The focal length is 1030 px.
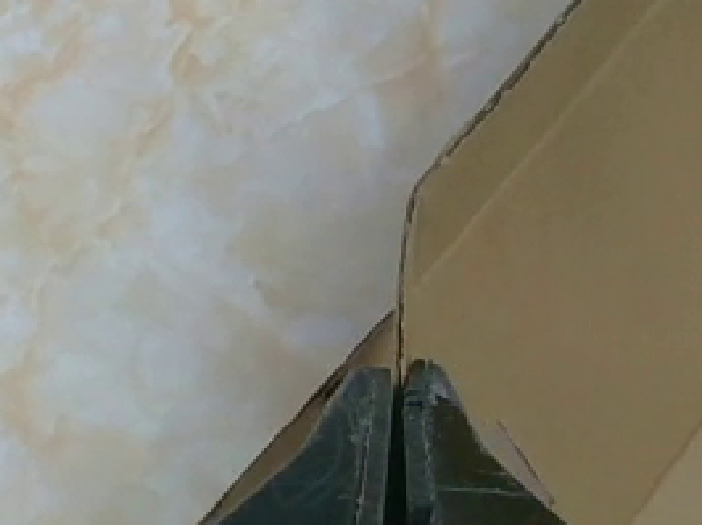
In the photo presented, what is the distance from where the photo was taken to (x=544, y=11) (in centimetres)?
41.6

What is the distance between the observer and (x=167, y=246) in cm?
39.8

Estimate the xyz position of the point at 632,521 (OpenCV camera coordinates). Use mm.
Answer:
(96, 88, 348)

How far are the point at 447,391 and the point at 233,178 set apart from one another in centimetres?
28.3

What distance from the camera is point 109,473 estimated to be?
372mm

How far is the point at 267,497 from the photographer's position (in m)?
0.096

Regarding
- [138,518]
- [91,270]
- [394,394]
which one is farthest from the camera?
[91,270]

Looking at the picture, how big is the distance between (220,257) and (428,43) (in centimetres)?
12.0

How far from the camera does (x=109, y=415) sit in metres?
0.379

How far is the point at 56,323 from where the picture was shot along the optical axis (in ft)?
1.285

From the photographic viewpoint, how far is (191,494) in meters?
0.367

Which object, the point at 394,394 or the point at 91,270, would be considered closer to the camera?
the point at 394,394

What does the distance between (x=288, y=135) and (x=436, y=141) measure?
0.058 m

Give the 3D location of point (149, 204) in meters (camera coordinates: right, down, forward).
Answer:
(-0.078, -0.023, 0.404)

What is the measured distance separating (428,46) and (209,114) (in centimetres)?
9.2

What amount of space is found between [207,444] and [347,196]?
0.107 metres

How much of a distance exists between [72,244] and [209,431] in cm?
9.2

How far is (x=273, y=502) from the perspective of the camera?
9.4cm

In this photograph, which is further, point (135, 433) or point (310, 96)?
point (310, 96)

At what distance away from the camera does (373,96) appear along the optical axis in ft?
1.346

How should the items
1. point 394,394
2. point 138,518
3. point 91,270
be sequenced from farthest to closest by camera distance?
point 91,270 → point 138,518 → point 394,394

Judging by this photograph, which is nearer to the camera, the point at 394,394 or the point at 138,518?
the point at 394,394

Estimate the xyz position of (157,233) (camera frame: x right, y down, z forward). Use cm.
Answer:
(-7.4, -1.1, 40.0)
